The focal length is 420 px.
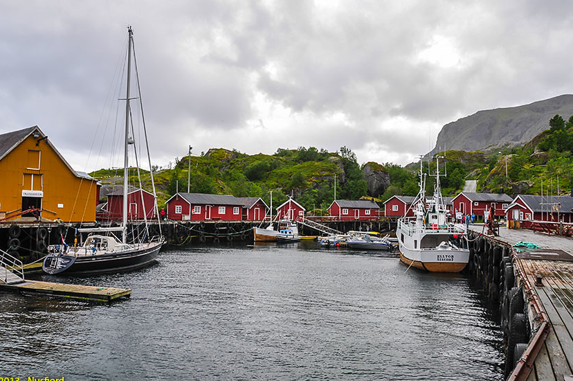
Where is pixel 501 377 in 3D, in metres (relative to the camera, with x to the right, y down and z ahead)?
(6.18, 5.38, 12.14)

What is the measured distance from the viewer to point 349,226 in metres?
79.8

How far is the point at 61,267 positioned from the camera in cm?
2770

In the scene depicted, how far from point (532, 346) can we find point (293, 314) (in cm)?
1303

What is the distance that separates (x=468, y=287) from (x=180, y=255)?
2763cm

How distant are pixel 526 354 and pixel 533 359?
0.15 m

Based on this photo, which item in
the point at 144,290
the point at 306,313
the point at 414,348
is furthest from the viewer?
the point at 144,290

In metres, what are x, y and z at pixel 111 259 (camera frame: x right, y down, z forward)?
(-12.40, 4.87, 29.72)

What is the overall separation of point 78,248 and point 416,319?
22945mm

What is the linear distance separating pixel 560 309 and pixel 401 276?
21567 mm

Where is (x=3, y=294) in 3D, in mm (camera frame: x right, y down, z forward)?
(-14008, 5162, 20860)

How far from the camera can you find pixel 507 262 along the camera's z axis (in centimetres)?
1806

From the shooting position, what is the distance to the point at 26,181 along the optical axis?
37242 mm

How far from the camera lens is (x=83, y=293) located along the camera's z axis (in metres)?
20.5

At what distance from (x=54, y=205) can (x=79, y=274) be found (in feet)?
45.2

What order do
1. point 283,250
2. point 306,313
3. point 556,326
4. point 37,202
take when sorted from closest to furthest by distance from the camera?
point 556,326 < point 306,313 < point 37,202 < point 283,250

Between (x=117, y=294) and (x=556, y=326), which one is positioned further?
(x=117, y=294)

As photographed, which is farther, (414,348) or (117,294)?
(117,294)

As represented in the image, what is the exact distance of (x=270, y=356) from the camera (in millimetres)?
13792

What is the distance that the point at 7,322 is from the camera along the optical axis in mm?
16437

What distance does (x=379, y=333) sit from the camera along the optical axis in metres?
16.3

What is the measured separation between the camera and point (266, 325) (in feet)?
56.5

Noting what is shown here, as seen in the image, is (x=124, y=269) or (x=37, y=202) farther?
(x=37, y=202)
